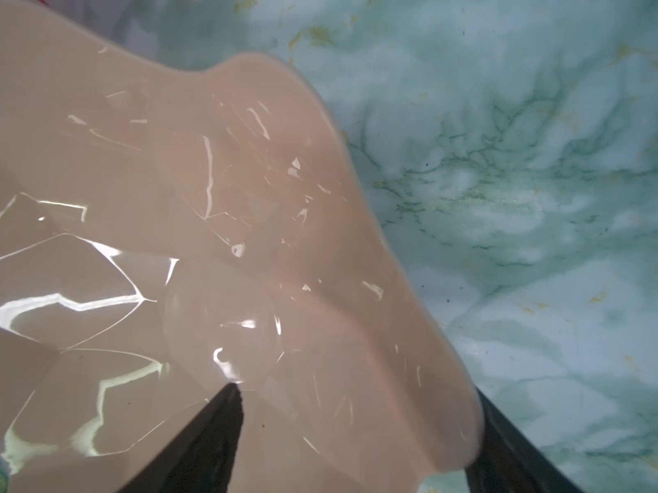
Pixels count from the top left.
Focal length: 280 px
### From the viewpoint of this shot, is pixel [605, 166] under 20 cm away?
yep

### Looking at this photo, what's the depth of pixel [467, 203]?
12.5 cm

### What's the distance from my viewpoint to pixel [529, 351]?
13.1 cm

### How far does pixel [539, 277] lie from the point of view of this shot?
12.4 cm

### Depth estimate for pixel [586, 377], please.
12.7 cm

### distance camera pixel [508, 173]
11.9 cm

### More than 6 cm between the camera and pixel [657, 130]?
yep

